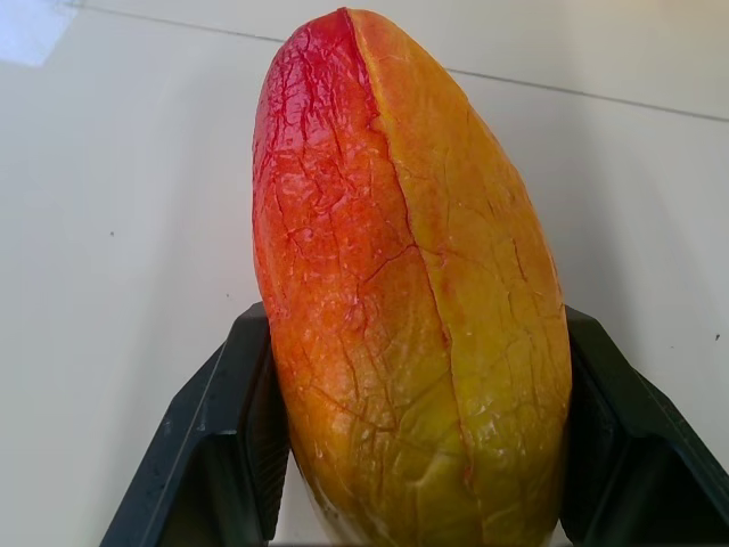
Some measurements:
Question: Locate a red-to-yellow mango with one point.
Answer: x=410, y=286

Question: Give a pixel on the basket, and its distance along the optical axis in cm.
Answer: Not found.

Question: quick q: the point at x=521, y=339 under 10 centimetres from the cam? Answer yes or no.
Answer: Yes.

